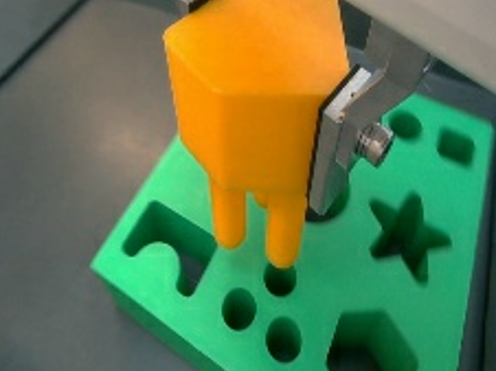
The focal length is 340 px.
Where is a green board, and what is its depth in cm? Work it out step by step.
Location: (350, 354)
Edge pixels: (105, 244), (467, 302)
Size in pixels = √((467 - 105)² + (302 - 244)²) = 367 px
Actual size ≈ 24.2 cm
Depth = focal length × actual size / size in pixels = 340 × 24.2 / 367 = 22.4 cm
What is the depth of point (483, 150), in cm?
26.6
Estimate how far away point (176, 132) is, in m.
0.358
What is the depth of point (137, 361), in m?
0.256
